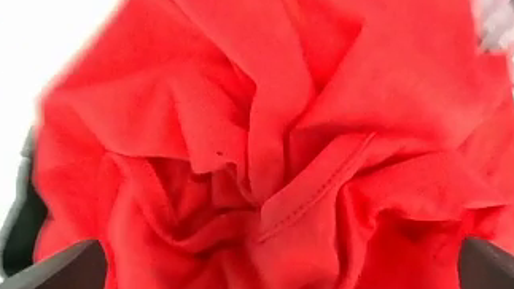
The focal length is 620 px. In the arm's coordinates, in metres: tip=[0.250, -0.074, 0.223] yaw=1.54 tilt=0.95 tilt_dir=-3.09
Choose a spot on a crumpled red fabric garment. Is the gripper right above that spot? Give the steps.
Crumpled red fabric garment: at (299, 272)
Spot straight below the gripper: (302, 248)
Error right in the picture ≈ -0.001 m
Error up in the picture ≈ -0.008 m
Picture right, in the arm's axes = (cos(yaw), sin(yaw)) = (cos(1.54), sin(1.54)) = (0.031, 1.000)
Picture up, in the arm's axes = (-sin(yaw), cos(yaw)) = (-1.000, 0.031)
Move = error right × picture right + error up × picture up = -0.001 × (0.031, 1.000) + (-0.008) × (-1.000, 0.031) = (0.008, -0.001) m
New position = tip + move = (0.250, -0.074) + (0.008, -0.001) = (0.258, -0.075) m
Length of the move = √(0.008² + (-0.001)²) = 0.008 m
Lined up (within 0.02 m)? 0.008 < 0.02, so yes
